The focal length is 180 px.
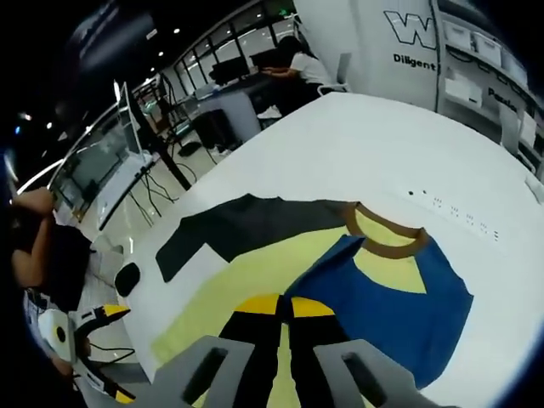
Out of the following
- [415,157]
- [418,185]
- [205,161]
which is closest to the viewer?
[418,185]

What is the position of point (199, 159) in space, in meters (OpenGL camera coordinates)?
(-1.152, 0.745, -2.236)

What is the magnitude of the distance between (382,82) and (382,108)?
1811mm

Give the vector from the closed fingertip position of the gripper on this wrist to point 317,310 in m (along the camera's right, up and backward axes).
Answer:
(0.008, 0.003, 0.044)

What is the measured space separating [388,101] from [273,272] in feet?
2.67

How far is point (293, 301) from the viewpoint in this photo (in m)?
0.10

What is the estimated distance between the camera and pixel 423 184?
0.28m

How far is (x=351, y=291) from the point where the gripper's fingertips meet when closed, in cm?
10.3

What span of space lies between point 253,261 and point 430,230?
293mm

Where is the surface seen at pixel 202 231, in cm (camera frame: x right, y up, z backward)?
(-15.7, -3.7, -33.1)

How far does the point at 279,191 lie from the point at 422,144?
0.41 meters

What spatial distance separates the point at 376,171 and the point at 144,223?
231.8cm

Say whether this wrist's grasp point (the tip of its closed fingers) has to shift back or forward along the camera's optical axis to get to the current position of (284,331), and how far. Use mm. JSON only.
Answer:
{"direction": "forward", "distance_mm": 61}

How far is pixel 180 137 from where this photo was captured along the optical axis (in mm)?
3194

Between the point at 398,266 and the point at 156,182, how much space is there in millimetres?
3061

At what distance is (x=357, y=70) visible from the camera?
1.59 metres

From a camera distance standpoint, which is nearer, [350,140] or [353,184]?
[353,184]

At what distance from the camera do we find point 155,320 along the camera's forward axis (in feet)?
0.74

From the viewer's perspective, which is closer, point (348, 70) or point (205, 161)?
point (348, 70)

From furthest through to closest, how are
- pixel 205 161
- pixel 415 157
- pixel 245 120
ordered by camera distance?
pixel 205 161, pixel 245 120, pixel 415 157

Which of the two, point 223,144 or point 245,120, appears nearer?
point 245,120

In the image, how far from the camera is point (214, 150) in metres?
2.23

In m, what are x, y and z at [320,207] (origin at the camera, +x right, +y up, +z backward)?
(0.066, 0.008, -0.299)

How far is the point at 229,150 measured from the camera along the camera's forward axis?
6.766ft

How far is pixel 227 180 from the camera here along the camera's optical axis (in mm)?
428

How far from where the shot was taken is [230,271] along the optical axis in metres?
0.26

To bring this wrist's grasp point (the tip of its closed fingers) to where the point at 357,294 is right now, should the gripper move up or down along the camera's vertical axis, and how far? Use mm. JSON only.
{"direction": "down", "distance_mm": 44}
